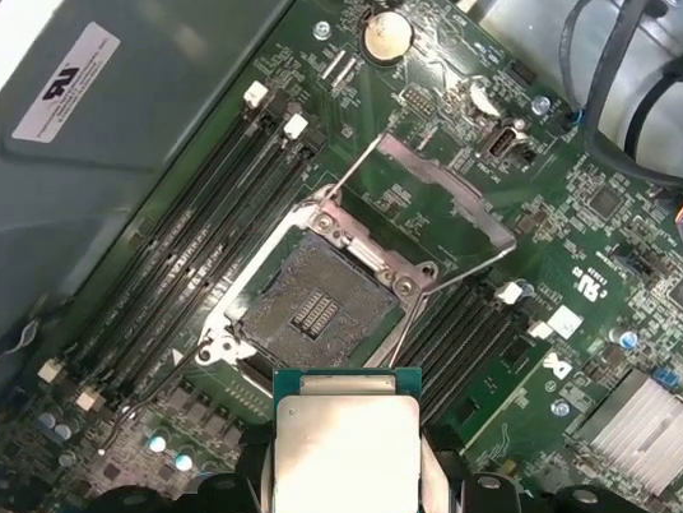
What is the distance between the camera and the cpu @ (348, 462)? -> 0.145 metres
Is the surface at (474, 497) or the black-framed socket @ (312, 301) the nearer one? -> The surface at (474, 497)
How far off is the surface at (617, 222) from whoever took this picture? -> 0.237 metres
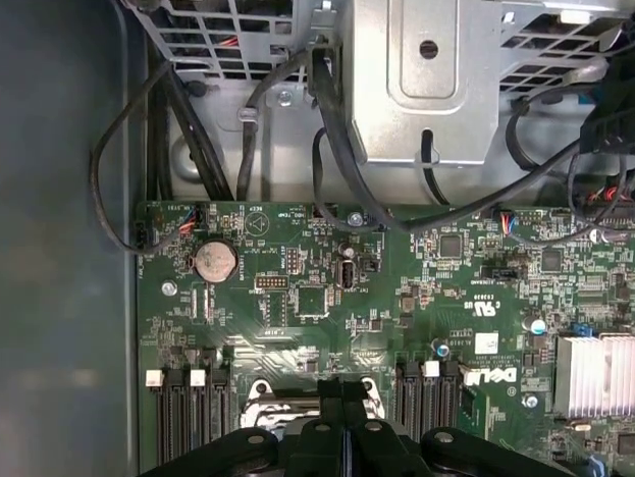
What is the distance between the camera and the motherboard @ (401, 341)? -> 0.218 metres
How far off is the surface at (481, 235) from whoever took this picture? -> 0.220 metres
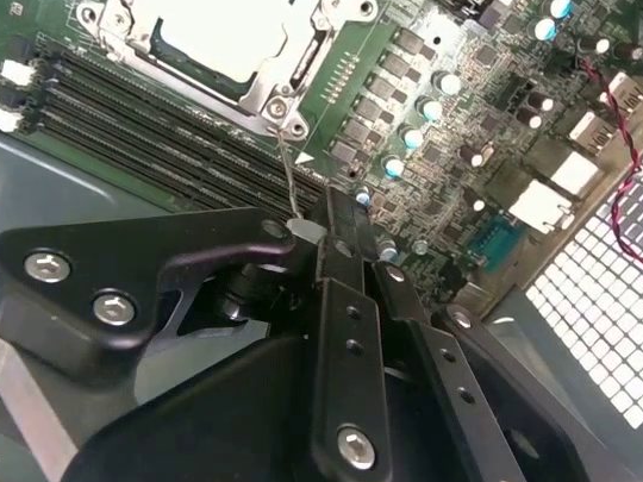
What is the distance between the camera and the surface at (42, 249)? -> 0.072 metres
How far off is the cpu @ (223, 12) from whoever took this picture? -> 0.180 metres
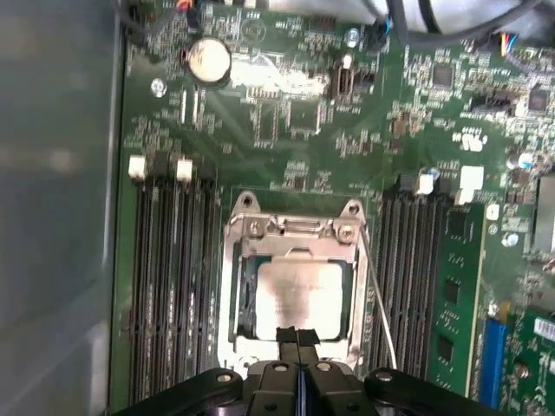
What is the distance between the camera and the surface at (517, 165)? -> 0.190 metres
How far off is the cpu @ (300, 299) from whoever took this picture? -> 0.174 metres
